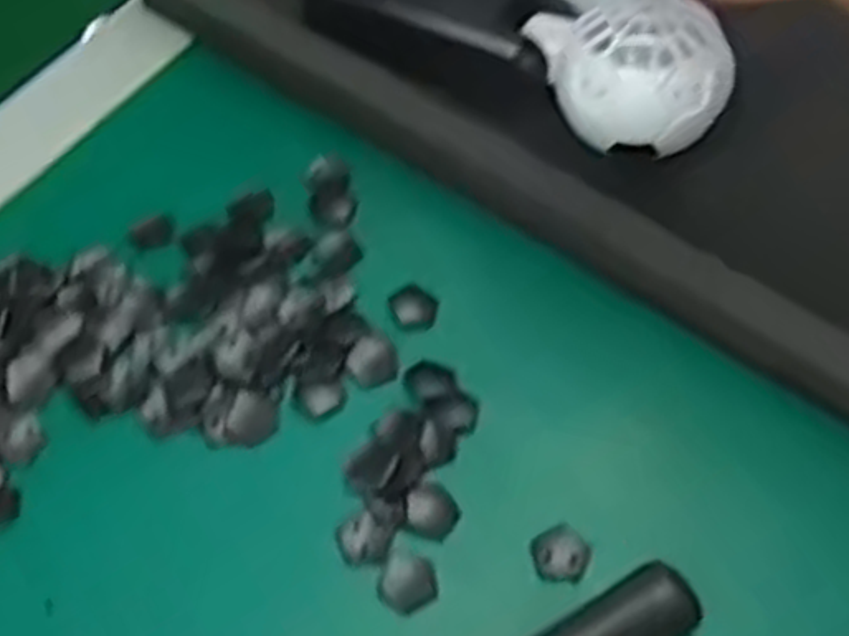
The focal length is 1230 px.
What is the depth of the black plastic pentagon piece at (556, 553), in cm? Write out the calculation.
Edge pixels: (530, 553), (591, 553)
True size ≈ 2.1 cm
Size in the image = 591 − 530 = 61 px
Distance = focal length × true size / size in the image = 1230 × 2.1 / 61 = 42.3 cm
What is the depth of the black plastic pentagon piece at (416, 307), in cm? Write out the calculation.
Edge pixels: (387, 306), (439, 306)
True size ≈ 2.0 cm
Size in the image = 439 − 387 = 52 px
Distance = focal length × true size / size in the image = 1230 × 2.0 / 52 = 47.3 cm
